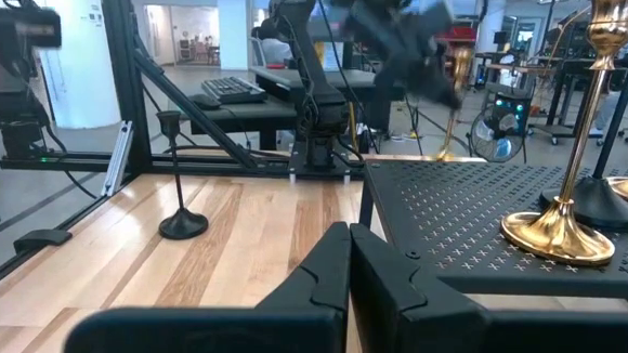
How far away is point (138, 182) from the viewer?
64.2cm

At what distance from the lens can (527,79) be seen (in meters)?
3.496

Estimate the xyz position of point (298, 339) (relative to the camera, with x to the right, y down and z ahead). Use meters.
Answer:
(-0.002, 0.016, 0.035)

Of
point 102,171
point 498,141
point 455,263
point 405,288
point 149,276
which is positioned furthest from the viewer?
point 498,141

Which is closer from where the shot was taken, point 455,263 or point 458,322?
point 458,322

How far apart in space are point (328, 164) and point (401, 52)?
0.869 feet

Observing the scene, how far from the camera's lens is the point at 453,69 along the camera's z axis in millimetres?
486

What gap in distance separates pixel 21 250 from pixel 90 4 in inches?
140.17

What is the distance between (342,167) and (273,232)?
240mm

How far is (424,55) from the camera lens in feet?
1.555

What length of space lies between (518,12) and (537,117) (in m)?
1.085

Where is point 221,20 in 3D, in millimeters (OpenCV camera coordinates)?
(-948, -1602, 3593)

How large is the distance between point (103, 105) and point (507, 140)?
12.554ft

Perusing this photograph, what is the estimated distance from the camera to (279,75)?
1160 mm

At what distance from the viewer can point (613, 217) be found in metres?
0.254

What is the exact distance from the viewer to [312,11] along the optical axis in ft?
2.270

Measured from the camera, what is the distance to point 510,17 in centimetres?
359.5

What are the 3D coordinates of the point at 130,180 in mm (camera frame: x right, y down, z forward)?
(-340, 7, 651)

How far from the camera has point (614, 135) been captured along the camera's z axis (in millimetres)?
261

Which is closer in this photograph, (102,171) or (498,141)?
(102,171)

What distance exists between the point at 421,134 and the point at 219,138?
10.733 feet

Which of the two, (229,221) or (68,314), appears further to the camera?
(229,221)

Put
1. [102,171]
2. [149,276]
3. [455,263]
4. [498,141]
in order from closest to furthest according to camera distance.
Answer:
[455,263]
[149,276]
[102,171]
[498,141]
